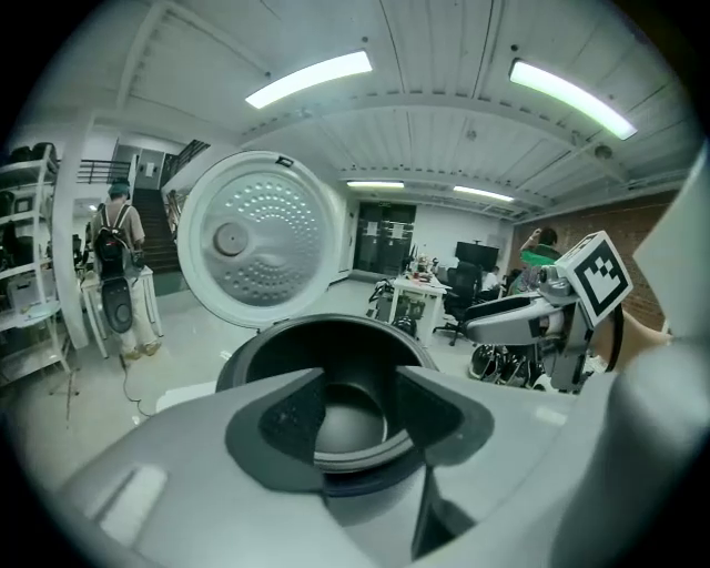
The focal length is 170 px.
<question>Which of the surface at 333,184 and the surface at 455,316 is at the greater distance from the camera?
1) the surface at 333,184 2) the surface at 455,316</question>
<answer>1) the surface at 333,184</answer>
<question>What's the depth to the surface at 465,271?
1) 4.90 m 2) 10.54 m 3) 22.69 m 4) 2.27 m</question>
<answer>4) 2.27 m</answer>
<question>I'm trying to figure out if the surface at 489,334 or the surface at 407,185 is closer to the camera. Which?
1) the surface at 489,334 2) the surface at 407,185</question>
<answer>1) the surface at 489,334</answer>
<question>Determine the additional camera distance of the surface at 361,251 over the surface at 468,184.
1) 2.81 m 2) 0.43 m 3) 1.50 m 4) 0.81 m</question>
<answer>1) 2.81 m</answer>
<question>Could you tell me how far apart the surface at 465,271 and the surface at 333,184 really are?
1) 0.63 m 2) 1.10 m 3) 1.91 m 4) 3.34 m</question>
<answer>4) 3.34 m</answer>
